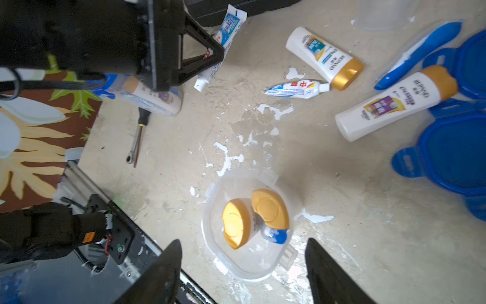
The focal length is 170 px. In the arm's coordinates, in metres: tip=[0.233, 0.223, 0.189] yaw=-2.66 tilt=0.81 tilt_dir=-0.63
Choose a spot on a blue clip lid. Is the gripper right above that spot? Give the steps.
Blue clip lid: pixel (443, 163)
Going straight down, the gripper lands at: (272, 230)
Gap right in the image ≈ 0.170 m
Gap up in the image ≈ 0.064 m
Image right, in the arm's axes = (cos(yaw), sin(yaw)) = (cos(-2.66), sin(-2.66)) = (-0.886, -0.463)
Image up, in the arm's axes = (-sin(yaw), cos(yaw)) = (0.463, -0.886)
Move = gap right × image right + gap up × image up = 0.170 × (-0.886, -0.463) + 0.064 × (0.463, -0.886) = (-0.121, -0.135) m
New position = tip + move = (0.233, 0.223) + (-0.121, -0.135) = (0.112, 0.088) m
Distance to move = √((-0.121)² + (-0.135)²) = 0.181 m
Lined up (within 0.02 m)? 0.181 ≥ 0.02, so no
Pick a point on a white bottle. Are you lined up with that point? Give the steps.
White bottle: pixel (429, 86)
Going straight down, the gripper lands at: (272, 230)
Gap right in the image ≈ 0.164 m
Gap up in the image ≈ 0.143 m
Image right, in the arm's axes = (cos(yaw), sin(yaw)) = (cos(-2.66), sin(-2.66)) = (-0.886, -0.463)
Image up, in the arm's axes = (-sin(yaw), cos(yaw)) = (0.463, -0.886)
Move = gap right × image right + gap up × image up = 0.164 × (-0.886, -0.463) + 0.143 × (0.463, -0.886) = (-0.079, -0.203) m
New position = tip + move = (0.233, 0.223) + (-0.079, -0.203) = (0.154, 0.020) m
Distance to move = √((-0.079)² + (-0.203)²) = 0.218 m
Lined up (within 0.02 m)? 0.218 ≥ 0.02, so no
